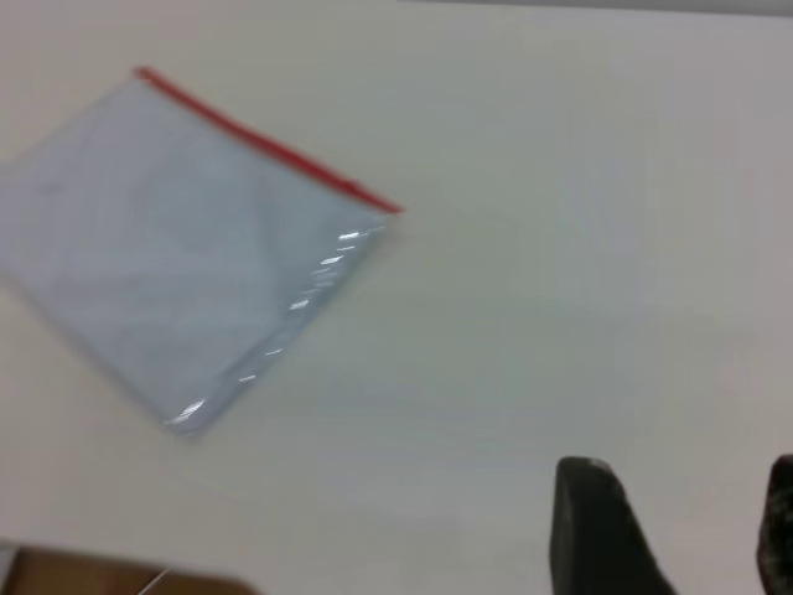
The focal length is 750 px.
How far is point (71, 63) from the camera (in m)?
0.72
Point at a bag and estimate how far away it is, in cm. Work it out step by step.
Location: (175, 248)
Edge pixels: (71, 337), (257, 132)
Size in pixels = √((257 − 71)² + (337 − 132)²) = 277 px
True size ≈ 22.9 cm
Depth = focal length × true size ÷ size in pixels = 750 × 22.9 ÷ 277 = 62.0 cm
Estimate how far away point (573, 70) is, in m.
0.67
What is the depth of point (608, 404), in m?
0.51
